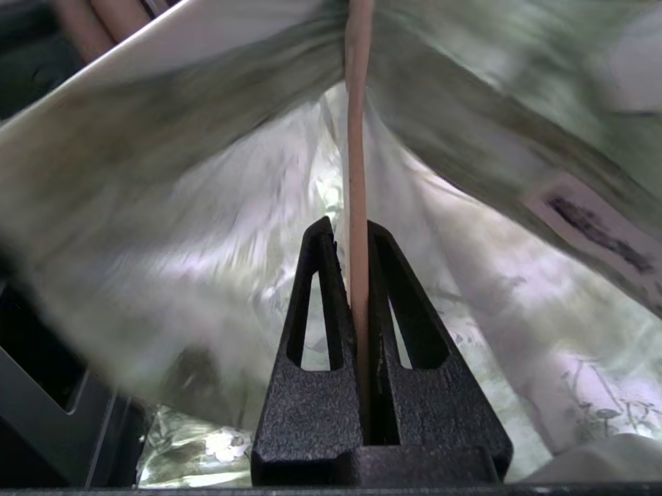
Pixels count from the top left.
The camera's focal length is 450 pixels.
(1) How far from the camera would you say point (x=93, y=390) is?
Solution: 0.455 meters.
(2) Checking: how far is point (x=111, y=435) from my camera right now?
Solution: 0.472 meters.
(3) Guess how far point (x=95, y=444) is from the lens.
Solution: 0.442 meters.
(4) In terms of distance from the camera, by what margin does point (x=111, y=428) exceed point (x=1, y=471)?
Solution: 0.110 meters.
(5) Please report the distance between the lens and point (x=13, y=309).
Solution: 0.382 meters.
